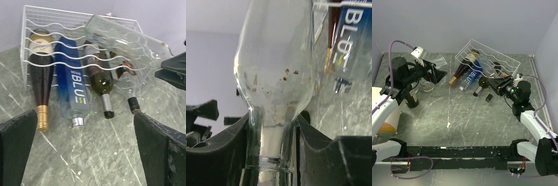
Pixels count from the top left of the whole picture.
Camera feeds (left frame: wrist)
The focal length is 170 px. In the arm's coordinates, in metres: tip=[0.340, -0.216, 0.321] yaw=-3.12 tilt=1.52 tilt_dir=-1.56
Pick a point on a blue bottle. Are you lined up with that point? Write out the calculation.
Blue bottle: pixel (73, 83)
Going straight down, the gripper lands at: (58, 176)
Offset right in the picture: about 0.008 m
Offset up in the picture: about 0.220 m
Picture right, in the arm's axes = (cos(yaw), sin(yaw)) = (cos(-3.12), sin(-3.12)) = (-1.000, -0.022)
Picture up, in the arm's axes = (-sin(yaw), cos(yaw)) = (0.022, -1.000)
Move = offset right * picture right + offset up * picture up = 0.008 * (-1.000, -0.022) + 0.220 * (0.022, -1.000) = (-0.003, -0.220) m
New position = tip + move = (0.340, -0.216) + (-0.003, -0.220) = (0.337, -0.436) m
Distance to move = sqrt((-0.003)^2 + (-0.220)^2) = 0.220 m
Lined up (within 0.02 m)? 0.220 >= 0.02, so no
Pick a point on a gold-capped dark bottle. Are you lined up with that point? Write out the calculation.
Gold-capped dark bottle: pixel (40, 77)
Going straight down, the gripper lands at: (58, 176)
Offset right in the picture: about -0.082 m
Offset up in the picture: about 0.234 m
Picture right, in the arm's axes = (cos(yaw), sin(yaw)) = (cos(-3.12), sin(-3.12)) = (-1.000, -0.022)
Picture up, in the arm's axes = (-sin(yaw), cos(yaw)) = (0.022, -1.000)
Move = offset right * picture right + offset up * picture up = -0.082 * (-1.000, -0.022) + 0.234 * (0.022, -1.000) = (0.087, -0.232) m
New position = tip + move = (0.340, -0.216) + (0.087, -0.232) = (0.427, -0.448) m
Distance to move = sqrt(0.087^2 + (-0.232)^2) = 0.248 m
Lined up (within 0.02 m)? 0.248 >= 0.02, so no
